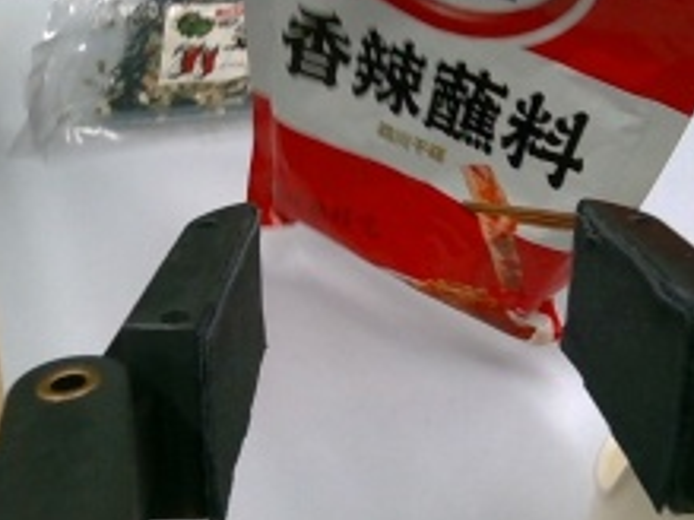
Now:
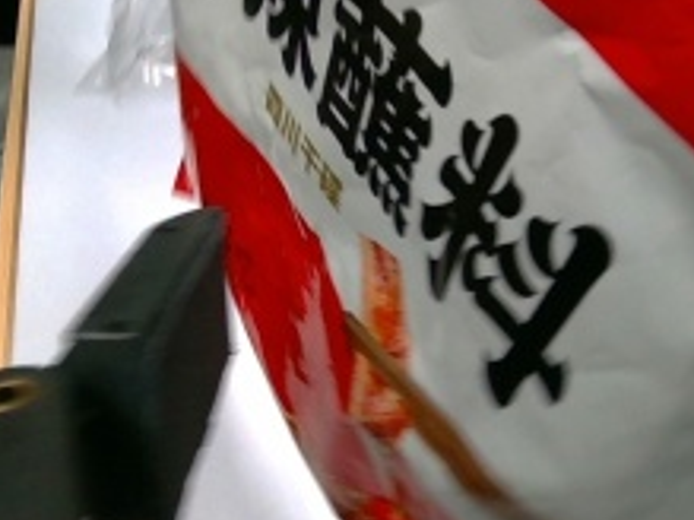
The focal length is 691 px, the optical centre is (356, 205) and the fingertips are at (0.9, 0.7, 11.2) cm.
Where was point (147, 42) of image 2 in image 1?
[65, 110]
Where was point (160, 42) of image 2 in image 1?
[76, 108]
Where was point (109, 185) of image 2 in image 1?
[48, 228]
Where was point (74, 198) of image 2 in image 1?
[22, 243]
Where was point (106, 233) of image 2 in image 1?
[54, 265]
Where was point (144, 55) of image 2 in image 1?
[64, 120]
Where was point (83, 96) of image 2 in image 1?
[15, 160]
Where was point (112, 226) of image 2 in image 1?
[60, 260]
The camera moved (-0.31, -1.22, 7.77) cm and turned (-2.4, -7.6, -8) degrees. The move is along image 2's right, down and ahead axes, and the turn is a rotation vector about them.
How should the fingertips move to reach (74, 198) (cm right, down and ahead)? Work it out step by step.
In image 1: (22, 243)
Lens distortion: small
Without the rotation = (22, 243) rotated by (2.4, 7.6, 8) degrees = (129, 175)
Disparity in x = 129 − 74 = 55 px
Pixels from centre = 129 − 356 = -227 px
Depth = (focal length × move right − pixels from centre × move ahead) ÷ disparity = (691 × (-0.31) − (-227) × 7.77) ÷ 55 = (-214.21 − (-1763.79)) ÷ 55 = 1549.58 ÷ 55 = 28.2 cm
Right of the camera = (x − centre x) × depth ÷ focal length = (74 − 356) × 28.2 ÷ 691 = -11.5 cm
Down from the camera = (y − centre y) × depth ÷ focal length = (198 − 205) × 28.2 ÷ 691 = -0.3 cm
Offset = (right, down, depth) − fingertips = (-11.5, -0.3, 28.2) − (0.9, 0.7, 11.2) = (-12.4, -1.0, 17.0) cm
Between the fingers? no
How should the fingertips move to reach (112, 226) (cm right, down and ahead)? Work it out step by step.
In image 1: (60, 260)
Lens distortion: small
Without the rotation = (60, 260) rotated by (2.4, 7.6, 8) degrees = (161, 196)
Disparity in x = 161 − 112 = 49 px
Pixels from centre = 161 − 356 = -195 px
Depth = (focal length × move right − pixels from centre × move ahead) ÷ disparity = (691 × (-0.31) − (-195) × 7.77) ÷ 49 = (-214.21 − (-1515.15)) ÷ 49 = 1300.94 ÷ 49 = 26.5 cm
Right of the camera = (x − centre x) × depth ÷ focal length = (112 − 356) × 26.5 ÷ 691 = -9.4 cm
Down from the camera = (y − centre y) × depth ÷ focal length = (226 − 205) × 26.5 ÷ 691 = 0.8 cm
Offset = (right, down, depth) − fingertips = (-9.4, 0.8, 26.5) − (0.9, 0.7, 11.2) = (-10.3, 0.1, 15.3) cm
Between the fingers? no
